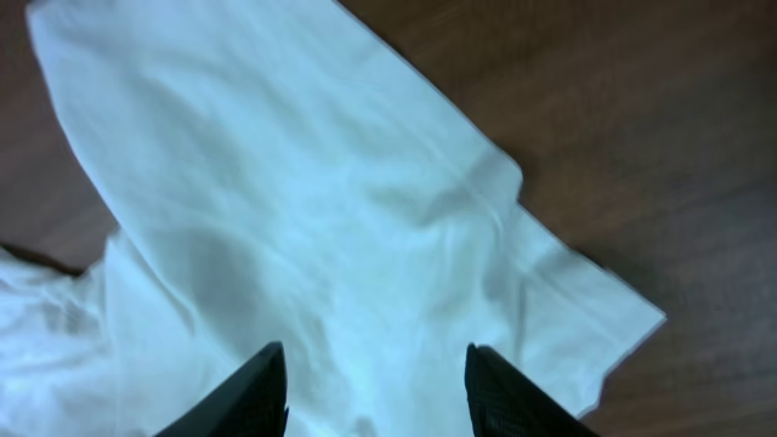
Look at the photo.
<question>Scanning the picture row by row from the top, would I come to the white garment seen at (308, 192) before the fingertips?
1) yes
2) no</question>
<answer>1) yes</answer>
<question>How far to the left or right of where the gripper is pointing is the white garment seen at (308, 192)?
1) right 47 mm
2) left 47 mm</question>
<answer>2) left 47 mm</answer>
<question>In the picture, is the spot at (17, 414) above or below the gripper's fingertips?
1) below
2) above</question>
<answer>1) below</answer>
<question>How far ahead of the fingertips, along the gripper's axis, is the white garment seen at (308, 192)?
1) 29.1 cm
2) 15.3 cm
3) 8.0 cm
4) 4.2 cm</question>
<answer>2) 15.3 cm</answer>
